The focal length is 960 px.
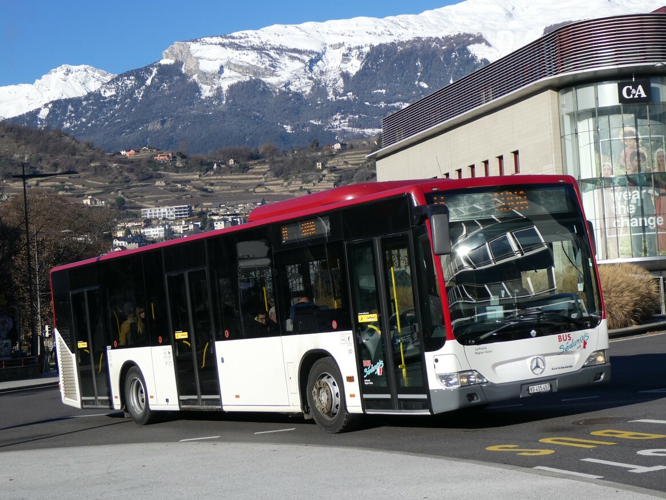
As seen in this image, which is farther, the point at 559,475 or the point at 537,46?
the point at 537,46

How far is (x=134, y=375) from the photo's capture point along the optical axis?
1655 centimetres

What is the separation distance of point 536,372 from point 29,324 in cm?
5454

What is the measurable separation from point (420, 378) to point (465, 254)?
1.44 meters

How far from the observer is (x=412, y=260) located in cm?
1060

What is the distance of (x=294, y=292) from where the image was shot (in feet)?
40.9

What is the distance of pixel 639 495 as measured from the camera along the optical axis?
6.87 meters

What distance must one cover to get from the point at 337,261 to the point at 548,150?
3863 centimetres

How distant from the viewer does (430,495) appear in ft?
24.3

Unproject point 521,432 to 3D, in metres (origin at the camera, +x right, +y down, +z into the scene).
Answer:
(2.07, 2.00, 10.57)

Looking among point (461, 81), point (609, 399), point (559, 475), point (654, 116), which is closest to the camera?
point (559, 475)

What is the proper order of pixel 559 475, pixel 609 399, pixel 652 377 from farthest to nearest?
pixel 652 377, pixel 609 399, pixel 559 475

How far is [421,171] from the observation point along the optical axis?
61.0 meters

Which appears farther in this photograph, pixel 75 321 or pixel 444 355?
pixel 75 321

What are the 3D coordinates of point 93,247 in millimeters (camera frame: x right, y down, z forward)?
(-18218, -152, 73118)

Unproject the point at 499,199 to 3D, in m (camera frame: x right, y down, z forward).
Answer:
(1.89, -0.58, 10.98)

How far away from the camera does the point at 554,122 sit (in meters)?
48.2

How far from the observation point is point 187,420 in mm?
16676

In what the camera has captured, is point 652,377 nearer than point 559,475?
No

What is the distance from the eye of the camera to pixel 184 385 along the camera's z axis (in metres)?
15.0

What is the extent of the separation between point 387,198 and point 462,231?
0.95 metres

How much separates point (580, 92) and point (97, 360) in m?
35.6

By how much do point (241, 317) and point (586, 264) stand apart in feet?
16.0
